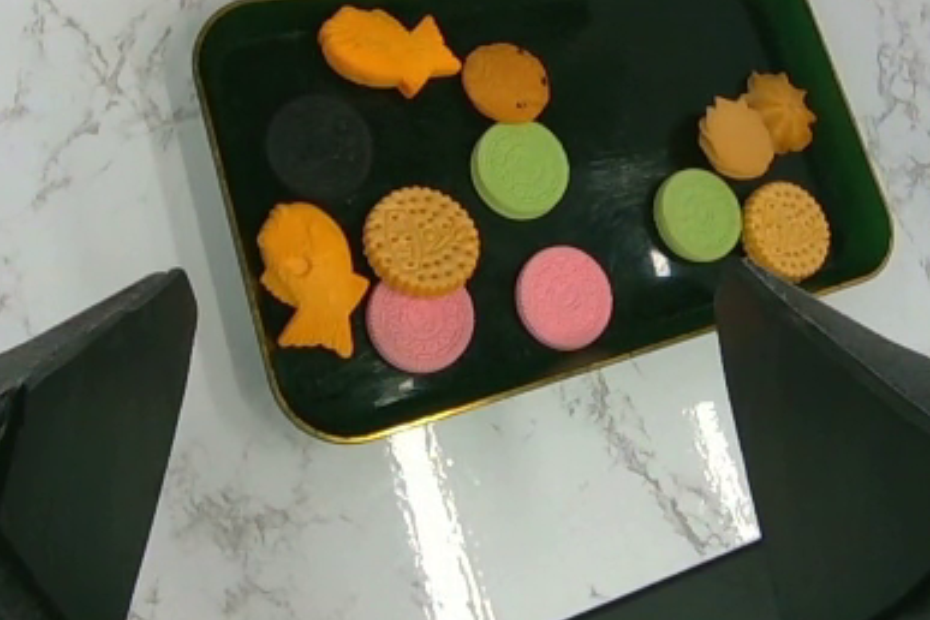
### What's the minimum gripper opening that fits around the round black cookie near (316, 135)? A rough figure will do.
Somewhere near 0.04 m.

### How much jaw opening does the orange cookie near (503, 75) require? A rough figure will do.
Roughly 0.04 m.

### Depth comparison between the round black cookie near (316, 135) and the black tray: which is farther?
The black tray is further.

